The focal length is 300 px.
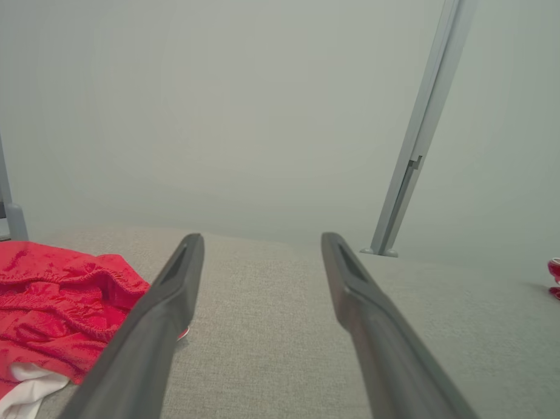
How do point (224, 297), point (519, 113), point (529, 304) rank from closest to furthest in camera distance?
point (224, 297)
point (529, 304)
point (519, 113)

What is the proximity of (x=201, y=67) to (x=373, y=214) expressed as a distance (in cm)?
55.7

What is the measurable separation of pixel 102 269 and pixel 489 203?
0.890 m

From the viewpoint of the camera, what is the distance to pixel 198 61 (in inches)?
25.37

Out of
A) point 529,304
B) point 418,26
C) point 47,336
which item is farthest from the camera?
point 418,26

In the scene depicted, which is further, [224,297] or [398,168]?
[398,168]

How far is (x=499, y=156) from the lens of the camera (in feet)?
2.471

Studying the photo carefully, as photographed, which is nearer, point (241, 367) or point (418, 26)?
point (241, 367)

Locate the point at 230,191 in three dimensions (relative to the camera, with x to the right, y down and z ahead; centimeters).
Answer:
(-12.6, -4.6, 76.6)

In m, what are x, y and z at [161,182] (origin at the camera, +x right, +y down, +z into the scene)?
(-0.301, -0.067, 0.752)

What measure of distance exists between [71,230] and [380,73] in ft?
2.244

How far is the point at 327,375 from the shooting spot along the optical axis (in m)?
0.265

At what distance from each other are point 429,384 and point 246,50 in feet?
2.303

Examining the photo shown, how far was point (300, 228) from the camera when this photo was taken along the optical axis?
811 millimetres

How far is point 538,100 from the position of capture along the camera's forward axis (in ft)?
2.294

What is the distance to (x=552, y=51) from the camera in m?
0.656

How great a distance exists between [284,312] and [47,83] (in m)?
0.747

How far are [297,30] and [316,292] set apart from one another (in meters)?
0.548

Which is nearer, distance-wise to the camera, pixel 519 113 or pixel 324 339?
pixel 324 339

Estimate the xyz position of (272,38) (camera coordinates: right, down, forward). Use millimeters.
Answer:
(-15, -368, 633)

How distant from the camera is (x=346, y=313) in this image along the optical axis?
0.269 feet

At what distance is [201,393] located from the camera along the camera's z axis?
0.234 metres

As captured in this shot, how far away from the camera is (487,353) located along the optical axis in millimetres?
317
